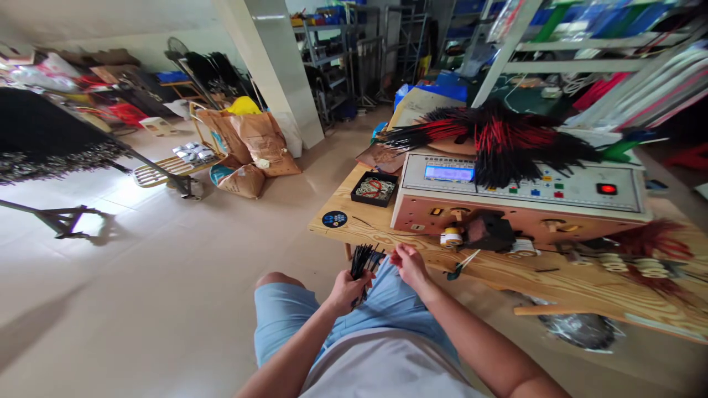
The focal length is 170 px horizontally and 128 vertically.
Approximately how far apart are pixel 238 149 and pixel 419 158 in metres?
2.11

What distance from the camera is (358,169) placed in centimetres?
86.6

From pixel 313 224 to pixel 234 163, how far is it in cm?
192.8

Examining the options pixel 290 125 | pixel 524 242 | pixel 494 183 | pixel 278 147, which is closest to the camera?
pixel 494 183

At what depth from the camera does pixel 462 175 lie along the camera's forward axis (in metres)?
0.40

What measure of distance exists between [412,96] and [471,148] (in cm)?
81.7

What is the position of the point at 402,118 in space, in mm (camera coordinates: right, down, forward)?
(224, -554, 864)

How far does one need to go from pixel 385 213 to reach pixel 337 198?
0.22 m

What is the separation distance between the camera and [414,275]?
1.355 ft

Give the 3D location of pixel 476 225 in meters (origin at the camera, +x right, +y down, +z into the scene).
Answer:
(0.264, 0.068, 0.386)

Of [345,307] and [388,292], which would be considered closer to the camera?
[345,307]

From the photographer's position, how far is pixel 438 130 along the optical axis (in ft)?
1.39

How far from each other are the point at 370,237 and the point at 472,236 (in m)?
0.32

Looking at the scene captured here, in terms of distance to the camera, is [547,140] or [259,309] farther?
[259,309]

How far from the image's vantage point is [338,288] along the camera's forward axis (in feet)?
1.30

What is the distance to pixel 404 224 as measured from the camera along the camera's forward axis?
0.54m

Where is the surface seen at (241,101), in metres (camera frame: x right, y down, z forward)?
(-1.217, -1.404, 1.821)

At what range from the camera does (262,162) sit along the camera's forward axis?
1.76 metres

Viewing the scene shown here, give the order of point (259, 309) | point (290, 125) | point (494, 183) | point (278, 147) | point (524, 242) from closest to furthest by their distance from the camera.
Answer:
1. point (494, 183)
2. point (524, 242)
3. point (259, 309)
4. point (278, 147)
5. point (290, 125)

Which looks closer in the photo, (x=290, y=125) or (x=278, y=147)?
(x=278, y=147)

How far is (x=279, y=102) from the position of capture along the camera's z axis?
5.885 feet

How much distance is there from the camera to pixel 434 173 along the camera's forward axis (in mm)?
410

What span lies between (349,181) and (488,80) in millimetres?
652
